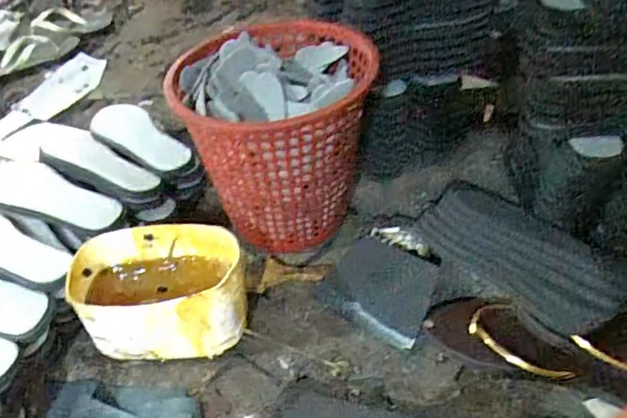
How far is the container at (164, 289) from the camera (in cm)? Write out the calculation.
Opposite edges: (65, 292), (247, 292)
True span: about 23.0 cm
Span in pixels = 247 - 65 = 182 px
Focal length: about 540 px
Distance = focal length * true span / span in pixels = 540 * 23.0 / 182 = 68.2 cm
